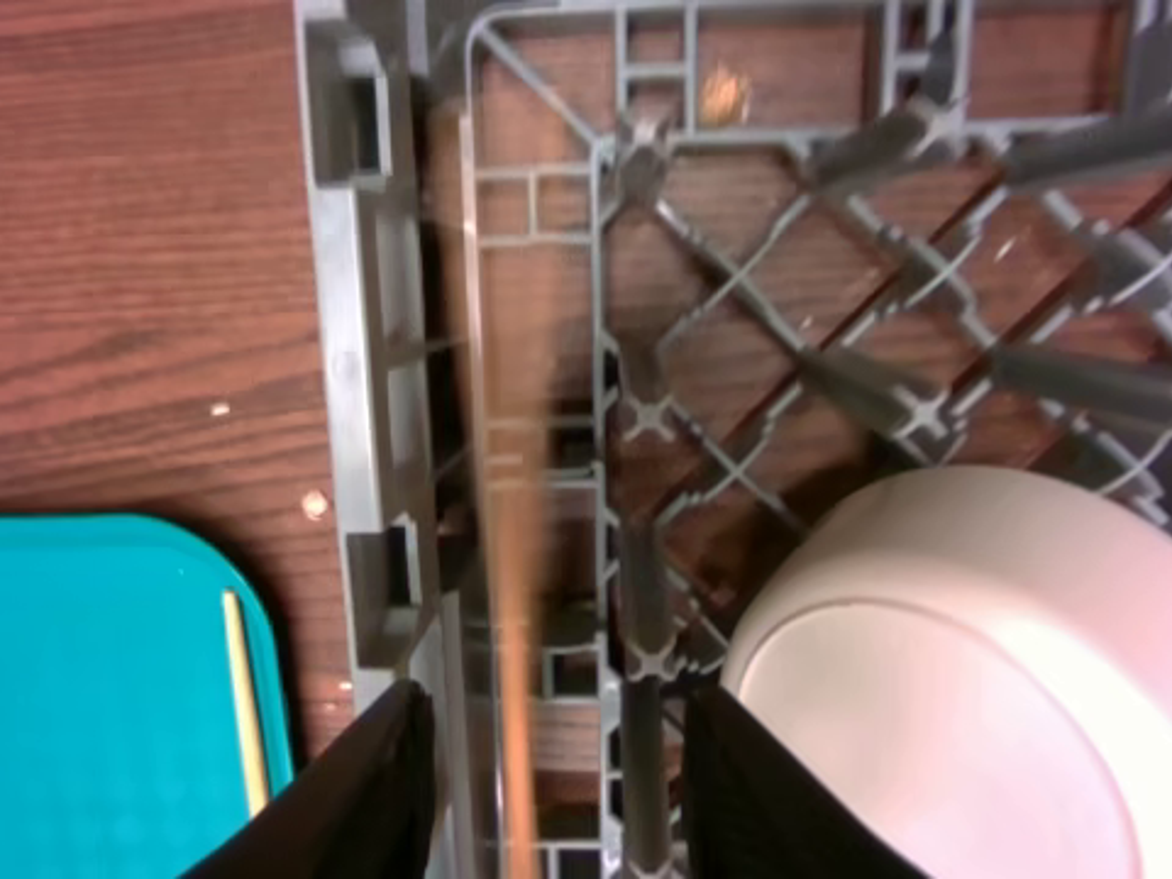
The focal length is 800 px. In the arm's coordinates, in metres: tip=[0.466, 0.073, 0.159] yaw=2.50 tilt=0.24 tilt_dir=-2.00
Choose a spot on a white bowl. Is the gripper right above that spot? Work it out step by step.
White bowl: pixel (1004, 662)
Spot straight below the gripper: (582, 457)
Gap right in the image ≈ 0.079 m
Gap up in the image ≈ -0.014 m
Image right, in the arm's axes = (cos(yaw), sin(yaw)) = (cos(2.50), sin(2.50)) = (-0.801, 0.598)
Image up, in the arm's axes = (-sin(yaw), cos(yaw)) = (-0.598, -0.801)
Move = gap right × image right + gap up × image up = 0.079 × (-0.801, 0.598) + (-0.014) × (-0.598, -0.801) = (-0.055, 0.058) m
New position = tip + move = (0.466, 0.073) + (-0.055, 0.058) = (0.411, 0.131) m
Distance to move = √((-0.055)² + 0.058²) = 0.080 m
Lined up (within 0.02 m)? 0.080 ≥ 0.02, so no
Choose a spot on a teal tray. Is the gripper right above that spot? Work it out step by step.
Teal tray: pixel (6, 643)
Spot straight below the gripper: (582, 457)
Gap right in the image ≈ -0.204 m
Gap up in the image ≈ -0.073 m
Image right, in the arm's axes = (cos(yaw), sin(yaw)) = (cos(2.50), sin(2.50)) = (-0.801, 0.598)
Image up, in the arm's axes = (-sin(yaw), cos(yaw)) = (-0.598, -0.801)
Move = gap right × image right + gap up × image up = -0.204 × (-0.801, 0.598) + (-0.073) × (-0.598, -0.801) = (0.207, -0.064) m
New position = tip + move = (0.466, 0.073) + (0.207, -0.064) = (0.673, 0.009) m
Distance to move = √(0.207² + (-0.064)²) = 0.217 m
Lined up (within 0.02 m)? 0.217 ≥ 0.02, so no
